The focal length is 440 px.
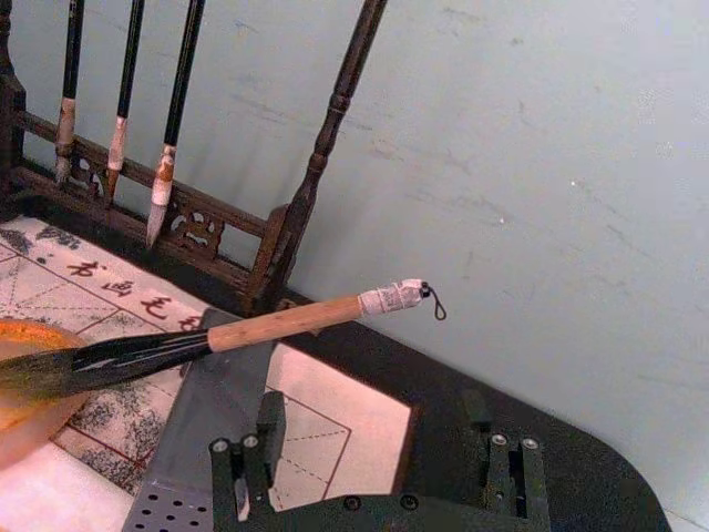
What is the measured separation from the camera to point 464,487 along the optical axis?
1.020 feet

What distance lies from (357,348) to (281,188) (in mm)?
171

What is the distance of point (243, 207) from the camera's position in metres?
0.449

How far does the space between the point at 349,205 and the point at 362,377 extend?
0.159 metres

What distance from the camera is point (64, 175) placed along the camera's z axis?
1.068ft

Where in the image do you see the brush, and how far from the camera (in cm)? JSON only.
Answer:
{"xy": [278, 326], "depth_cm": 22.2}

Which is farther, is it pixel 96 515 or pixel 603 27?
pixel 603 27

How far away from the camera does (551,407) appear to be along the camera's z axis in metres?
0.434

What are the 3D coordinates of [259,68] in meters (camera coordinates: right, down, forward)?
(-0.083, -0.180, 0.393)

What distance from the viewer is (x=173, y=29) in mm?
403

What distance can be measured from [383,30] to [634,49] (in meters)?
0.187

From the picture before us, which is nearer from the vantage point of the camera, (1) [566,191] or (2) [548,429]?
(1) [566,191]

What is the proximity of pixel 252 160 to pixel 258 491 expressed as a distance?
358 mm

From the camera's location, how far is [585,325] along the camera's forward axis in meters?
0.396

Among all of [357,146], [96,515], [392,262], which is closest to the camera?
[96,515]

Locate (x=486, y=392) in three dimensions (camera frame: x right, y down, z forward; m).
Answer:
(0.132, 0.123, 0.425)

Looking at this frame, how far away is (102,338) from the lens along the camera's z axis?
1.016 feet

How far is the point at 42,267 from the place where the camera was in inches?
13.75
